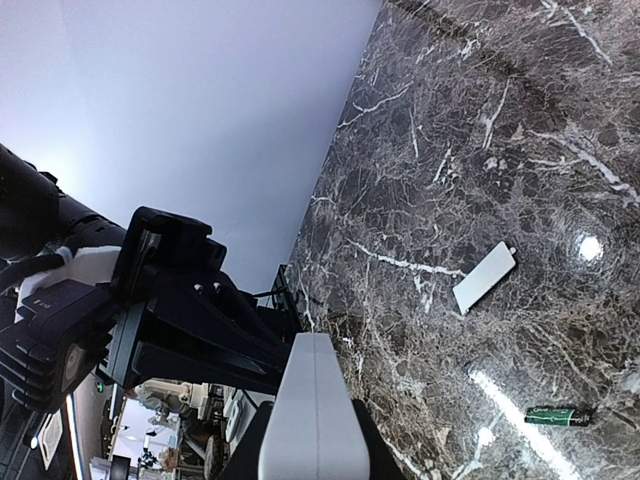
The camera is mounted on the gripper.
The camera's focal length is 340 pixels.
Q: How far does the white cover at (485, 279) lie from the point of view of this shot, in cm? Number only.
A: 23.2
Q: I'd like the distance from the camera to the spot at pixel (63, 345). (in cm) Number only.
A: 8.3
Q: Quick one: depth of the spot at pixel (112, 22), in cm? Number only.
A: 56.6
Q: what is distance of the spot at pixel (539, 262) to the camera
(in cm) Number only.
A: 19.2
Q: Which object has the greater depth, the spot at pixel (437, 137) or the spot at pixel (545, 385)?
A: spot at pixel (437, 137)
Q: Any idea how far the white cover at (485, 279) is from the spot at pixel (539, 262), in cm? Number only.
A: 4.8
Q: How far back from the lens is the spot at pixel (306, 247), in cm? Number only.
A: 67.9
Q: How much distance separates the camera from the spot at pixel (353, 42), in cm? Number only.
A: 68.5
